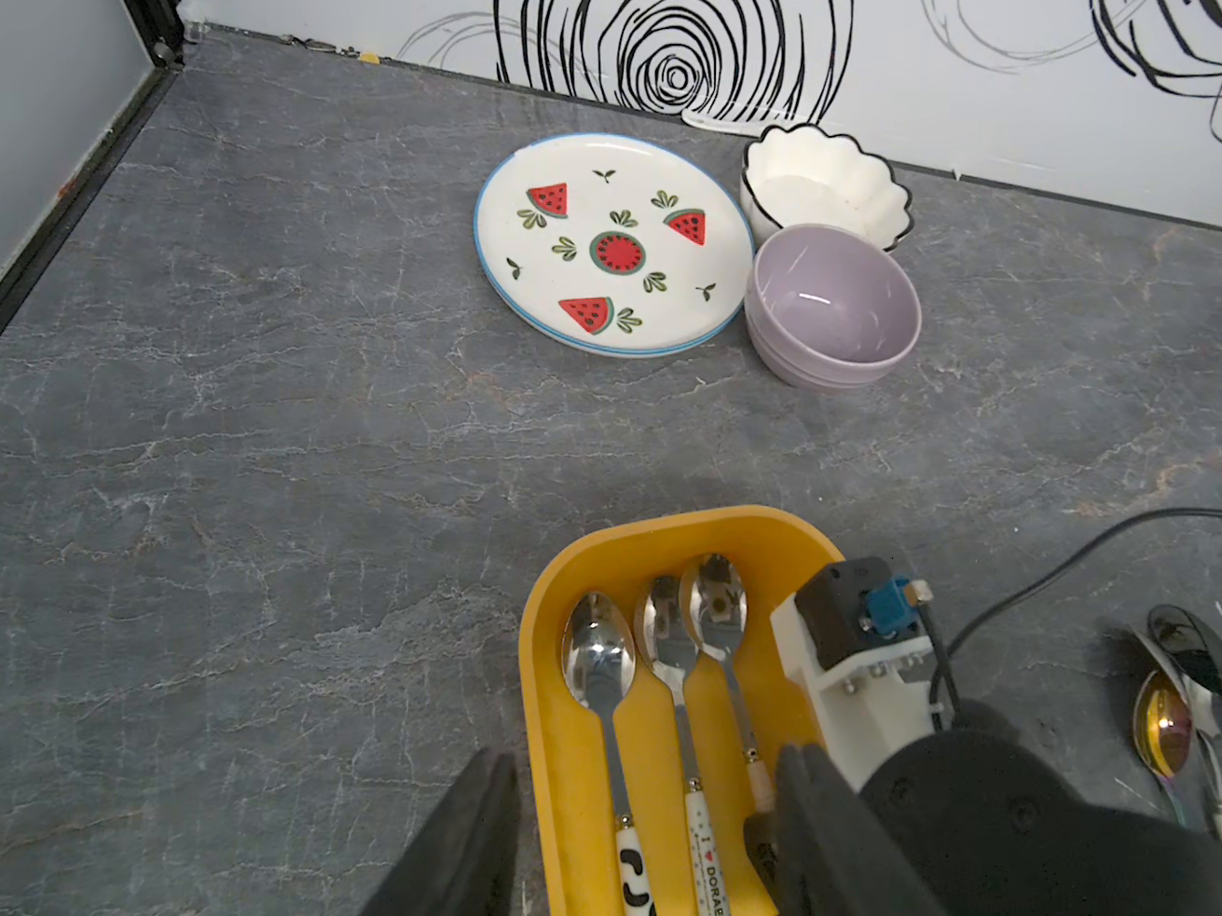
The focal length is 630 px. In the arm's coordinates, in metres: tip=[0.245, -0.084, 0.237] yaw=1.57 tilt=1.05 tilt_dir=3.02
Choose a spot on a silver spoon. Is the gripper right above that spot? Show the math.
Silver spoon: pixel (597, 637)
Going straight down, the gripper lands at: (554, 813)
Gap right in the picture ~ 0.020 m
Gap up in the picture ~ 0.072 m
Picture right, in the arm's axes = (cos(yaw), sin(yaw)) = (cos(1.57), sin(1.57)) = (0.001, 1.000)
Picture up, in the arm's axes = (-sin(yaw), cos(yaw)) = (-1.000, 0.001)
Move = gap right * picture right + gap up * picture up = 0.020 * (0.001, 1.000) + 0.072 * (-1.000, 0.001) = (-0.072, 0.020) m
Goal = tip + move = (0.245, -0.084) + (-0.072, 0.020) = (0.173, -0.064) m
Length of the move = sqrt((-0.072)**2 + 0.020**2) = 0.075 m
Lined up (within 0.02 m)? 0.075 >= 0.02, so no
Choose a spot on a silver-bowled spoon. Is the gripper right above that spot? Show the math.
Silver-bowled spoon: pixel (709, 583)
Going straight down, the gripper lands at: (554, 813)
Gap right in the picture ~ 0.075 m
Gap up in the picture ~ 0.096 m
Picture right, in the arm's axes = (cos(yaw), sin(yaw)) = (cos(1.57), sin(1.57)) = (0.001, 1.000)
Picture up, in the arm's axes = (-sin(yaw), cos(yaw)) = (-1.000, 0.001)
Move = gap right * picture right + gap up * picture up = 0.075 * (0.001, 1.000) + 0.096 * (-1.000, 0.001) = (-0.096, 0.075) m
Goal = tip + move = (0.245, -0.084) + (-0.096, 0.075) = (0.149, -0.009) m
Length of the move = sqrt((-0.096)**2 + 0.075**2) = 0.122 m
Lined up (within 0.02 m)? 0.122 >= 0.02, so no
